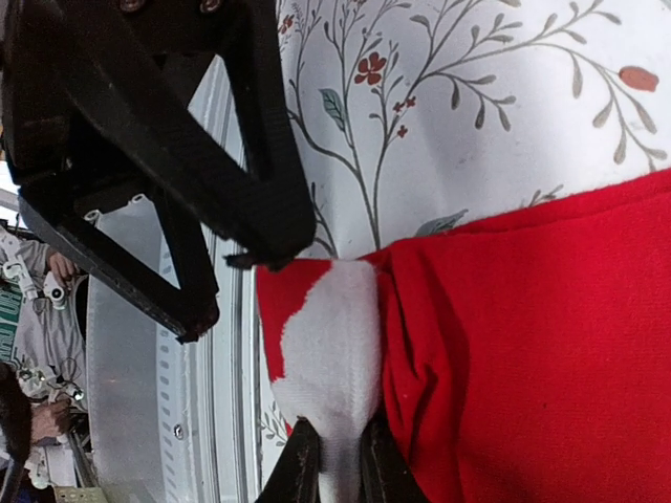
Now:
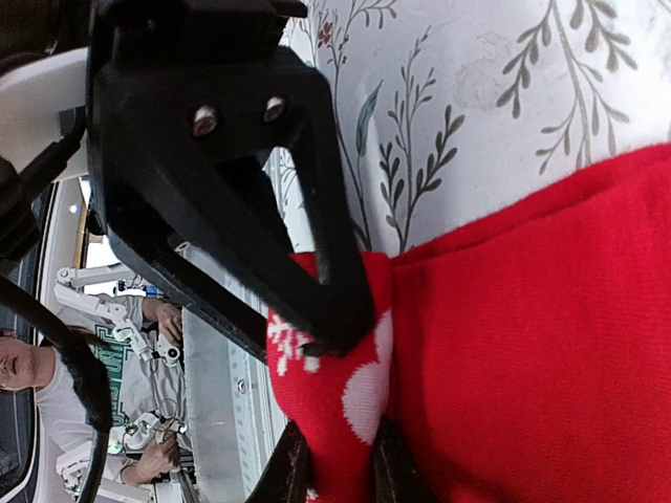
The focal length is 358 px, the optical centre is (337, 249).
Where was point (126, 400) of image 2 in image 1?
[20, 346]
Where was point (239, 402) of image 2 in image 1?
[170, 437]
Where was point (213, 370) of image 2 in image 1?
[131, 375]
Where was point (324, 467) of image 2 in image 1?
moved
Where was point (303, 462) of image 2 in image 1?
on the gripper
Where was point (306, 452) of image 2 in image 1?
on the gripper
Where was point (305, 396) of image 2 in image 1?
moved
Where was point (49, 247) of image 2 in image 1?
out of view
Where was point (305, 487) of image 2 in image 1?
on the gripper
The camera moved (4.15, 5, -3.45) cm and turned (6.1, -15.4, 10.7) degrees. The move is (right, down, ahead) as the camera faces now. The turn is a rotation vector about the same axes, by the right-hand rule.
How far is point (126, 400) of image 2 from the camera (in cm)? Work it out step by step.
Same point in image 1: (20, 346)
Lens distortion: too large to triangulate
Depth ≈ 92.4 cm
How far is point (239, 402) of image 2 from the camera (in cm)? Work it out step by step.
Same point in image 1: (170, 437)
Lens distortion: too large to triangulate
Depth ≈ 24.1 cm
